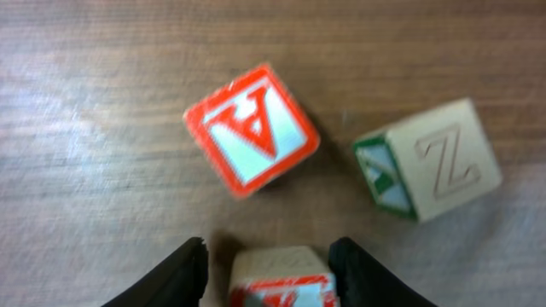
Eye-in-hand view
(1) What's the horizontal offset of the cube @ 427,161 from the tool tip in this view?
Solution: Roughly 1.9 in right for the cube @ 427,161.
